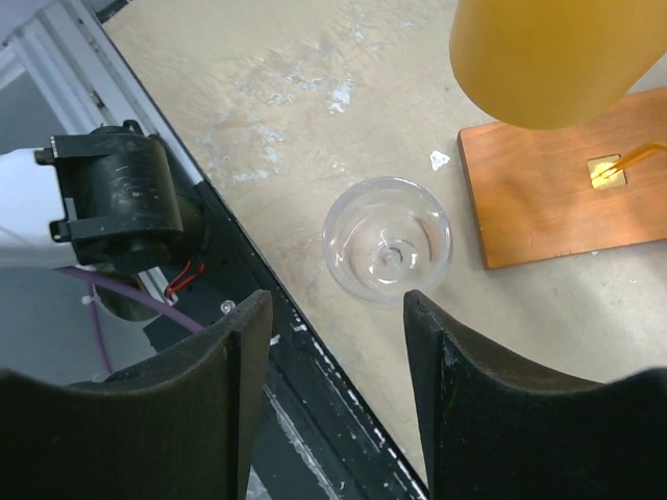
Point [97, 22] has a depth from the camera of 43.2 centimetres.
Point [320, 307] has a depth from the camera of 36.8 centimetres.
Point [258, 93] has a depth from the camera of 39.7 centimetres.
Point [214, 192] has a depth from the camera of 39.5 centimetres.
